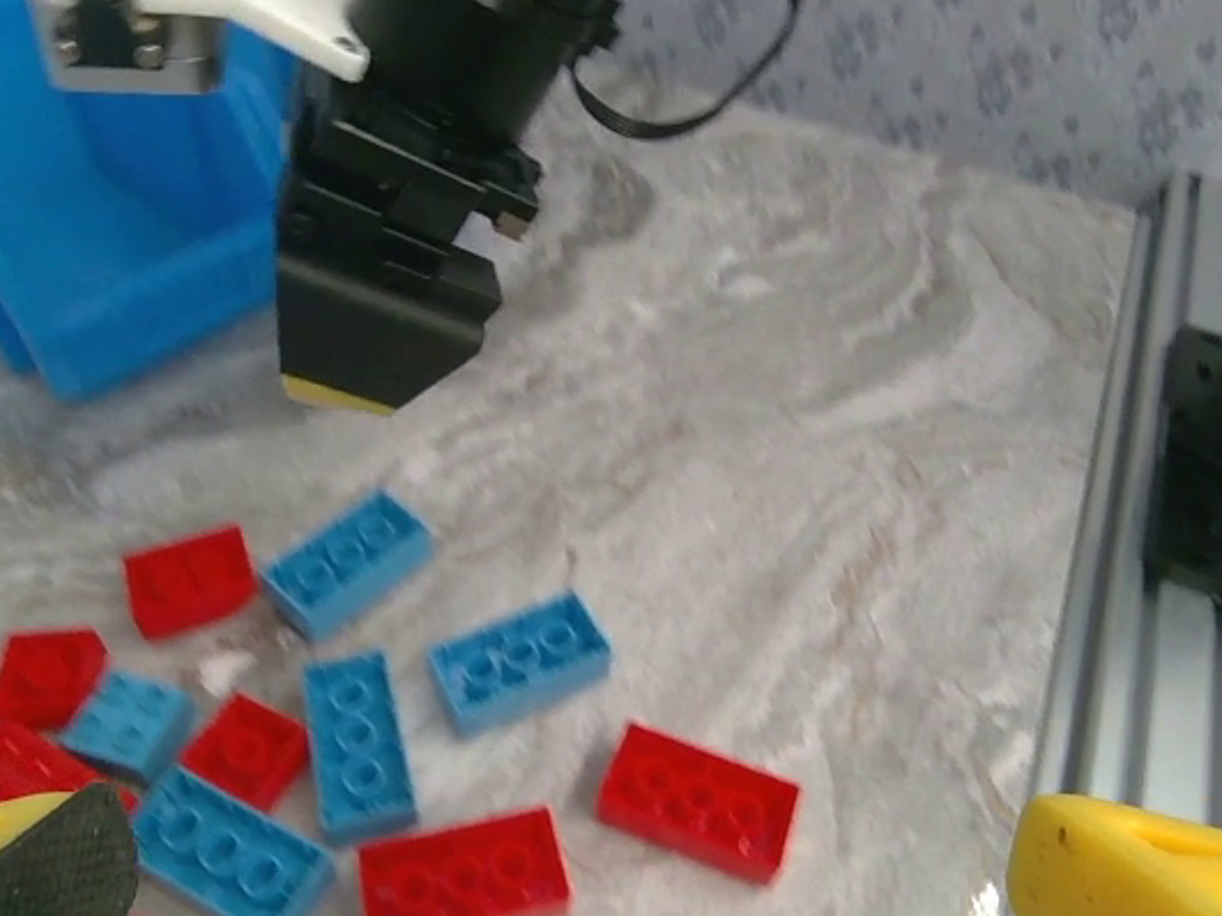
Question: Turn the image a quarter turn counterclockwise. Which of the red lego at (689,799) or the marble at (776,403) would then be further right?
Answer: The red lego

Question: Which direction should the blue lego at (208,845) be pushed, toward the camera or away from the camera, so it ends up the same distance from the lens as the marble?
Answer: Away from the camera

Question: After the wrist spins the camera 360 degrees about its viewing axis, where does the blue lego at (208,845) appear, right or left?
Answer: Left

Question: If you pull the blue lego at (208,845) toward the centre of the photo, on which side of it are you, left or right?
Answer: Right

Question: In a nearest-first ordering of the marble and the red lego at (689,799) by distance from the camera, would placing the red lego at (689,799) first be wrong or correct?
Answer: Correct

